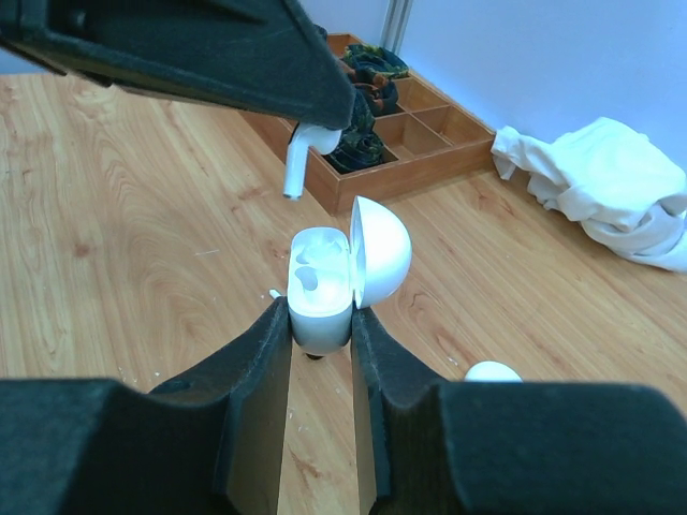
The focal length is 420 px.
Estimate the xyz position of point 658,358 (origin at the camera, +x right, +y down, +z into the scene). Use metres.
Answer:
(0.301, 0.099, 0.391)

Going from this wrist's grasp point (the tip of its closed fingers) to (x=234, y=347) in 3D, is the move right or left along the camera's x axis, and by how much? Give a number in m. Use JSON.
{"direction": "left", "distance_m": 0.018}

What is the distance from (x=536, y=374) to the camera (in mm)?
354

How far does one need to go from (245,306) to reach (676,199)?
433 millimetres

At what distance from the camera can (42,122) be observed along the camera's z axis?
0.472 metres

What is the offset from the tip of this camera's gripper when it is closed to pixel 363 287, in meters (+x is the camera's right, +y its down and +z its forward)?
(0.013, -0.010, -0.028)

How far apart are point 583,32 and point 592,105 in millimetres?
94

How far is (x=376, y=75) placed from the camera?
1.843 feet

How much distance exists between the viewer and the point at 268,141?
1.687 feet

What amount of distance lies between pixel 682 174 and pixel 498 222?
0.591ft

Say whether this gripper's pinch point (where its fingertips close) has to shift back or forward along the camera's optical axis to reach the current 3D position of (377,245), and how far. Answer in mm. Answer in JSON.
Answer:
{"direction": "back", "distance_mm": 25}

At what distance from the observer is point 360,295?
0.125 m

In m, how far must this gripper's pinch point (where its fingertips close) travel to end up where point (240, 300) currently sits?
0.219

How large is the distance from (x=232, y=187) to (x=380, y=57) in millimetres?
351

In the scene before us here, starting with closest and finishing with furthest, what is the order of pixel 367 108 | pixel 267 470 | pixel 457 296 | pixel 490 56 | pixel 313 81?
1. pixel 267 470
2. pixel 313 81
3. pixel 457 296
4. pixel 367 108
5. pixel 490 56

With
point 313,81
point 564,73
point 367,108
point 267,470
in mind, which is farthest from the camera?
point 564,73

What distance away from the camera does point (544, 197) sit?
52.0 cm

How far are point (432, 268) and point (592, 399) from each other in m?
0.394

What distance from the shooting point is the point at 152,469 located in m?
0.043

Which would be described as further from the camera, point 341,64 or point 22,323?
point 341,64

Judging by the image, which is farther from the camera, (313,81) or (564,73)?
(564,73)

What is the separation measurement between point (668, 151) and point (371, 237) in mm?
553

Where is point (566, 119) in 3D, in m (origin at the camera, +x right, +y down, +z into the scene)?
(0.325, -0.194, 0.595)

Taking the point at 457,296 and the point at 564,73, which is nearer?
the point at 457,296

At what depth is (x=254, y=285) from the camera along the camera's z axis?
0.366 metres

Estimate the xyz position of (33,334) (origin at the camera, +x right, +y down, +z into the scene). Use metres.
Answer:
(-0.223, 0.058, 0.300)

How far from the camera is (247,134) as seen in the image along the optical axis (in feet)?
1.736
